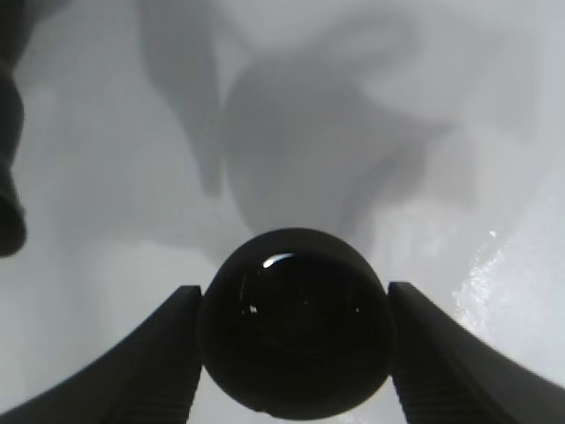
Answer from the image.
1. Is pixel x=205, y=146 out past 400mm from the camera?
no
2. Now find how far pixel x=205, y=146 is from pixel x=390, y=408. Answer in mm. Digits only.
112
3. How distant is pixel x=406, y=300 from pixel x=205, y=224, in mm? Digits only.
93
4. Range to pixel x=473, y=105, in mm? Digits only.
154
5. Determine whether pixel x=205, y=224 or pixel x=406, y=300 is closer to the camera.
pixel x=406, y=300
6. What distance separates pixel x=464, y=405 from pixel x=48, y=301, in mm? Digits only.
179
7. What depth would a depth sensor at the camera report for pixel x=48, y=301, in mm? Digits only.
190
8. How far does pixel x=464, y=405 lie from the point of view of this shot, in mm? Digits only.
64
